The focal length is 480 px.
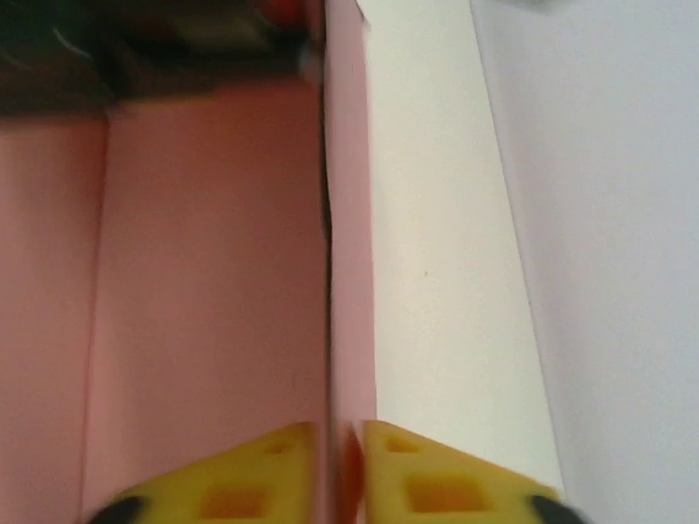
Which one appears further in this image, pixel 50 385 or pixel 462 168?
pixel 462 168

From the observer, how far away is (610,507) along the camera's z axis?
49.4 cm

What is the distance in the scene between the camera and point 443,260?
1.121 feet

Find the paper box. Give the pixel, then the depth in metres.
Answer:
[199, 285], 0.175 metres

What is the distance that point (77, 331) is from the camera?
0.174 metres

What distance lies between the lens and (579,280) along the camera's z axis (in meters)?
0.469

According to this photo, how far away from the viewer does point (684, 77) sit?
0.388 meters

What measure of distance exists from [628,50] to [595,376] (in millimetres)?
299

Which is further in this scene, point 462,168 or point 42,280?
point 462,168

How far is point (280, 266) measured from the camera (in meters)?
0.169

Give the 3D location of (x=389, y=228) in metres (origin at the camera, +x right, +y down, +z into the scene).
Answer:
(0.024, -0.020, 0.294)

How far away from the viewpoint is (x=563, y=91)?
445 millimetres

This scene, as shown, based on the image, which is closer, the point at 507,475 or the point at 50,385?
the point at 507,475

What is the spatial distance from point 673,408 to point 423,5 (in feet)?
1.353

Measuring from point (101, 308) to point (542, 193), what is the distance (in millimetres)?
418

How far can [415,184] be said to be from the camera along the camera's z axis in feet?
1.065

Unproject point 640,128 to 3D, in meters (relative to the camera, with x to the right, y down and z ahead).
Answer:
(0.249, -0.114, 0.413)

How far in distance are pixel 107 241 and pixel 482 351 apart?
0.283 metres
